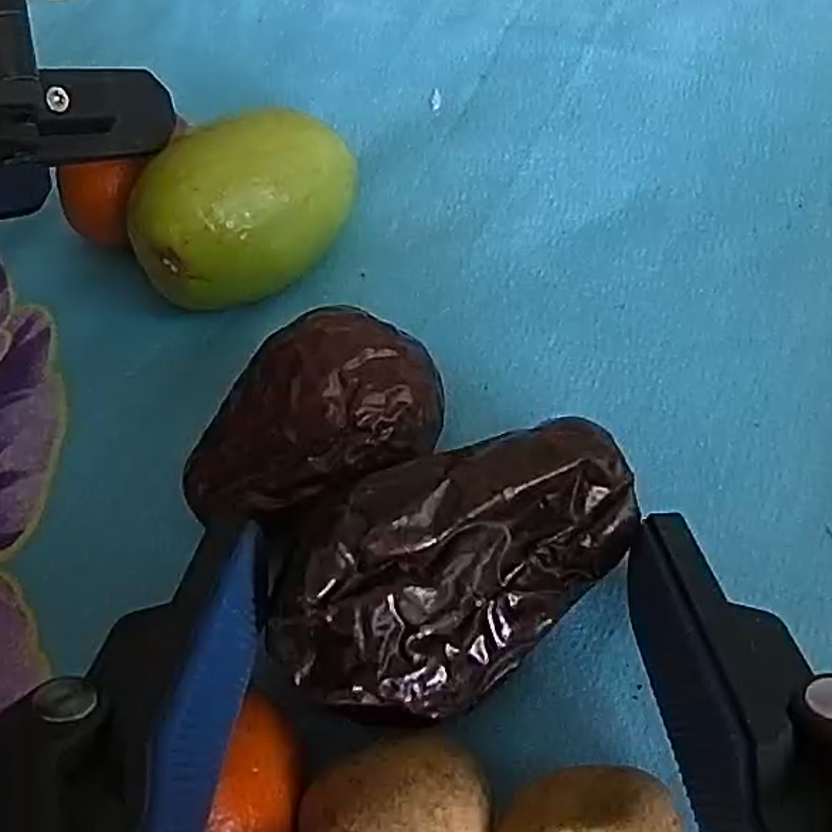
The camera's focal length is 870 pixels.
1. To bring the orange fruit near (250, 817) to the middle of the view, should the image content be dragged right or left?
right
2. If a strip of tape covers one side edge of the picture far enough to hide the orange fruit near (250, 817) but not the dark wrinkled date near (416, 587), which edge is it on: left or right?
left
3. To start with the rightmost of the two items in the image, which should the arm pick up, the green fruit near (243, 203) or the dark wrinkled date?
the dark wrinkled date
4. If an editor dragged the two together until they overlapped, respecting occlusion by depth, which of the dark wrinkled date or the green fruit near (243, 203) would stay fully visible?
the dark wrinkled date
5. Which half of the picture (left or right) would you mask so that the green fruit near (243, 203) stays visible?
right
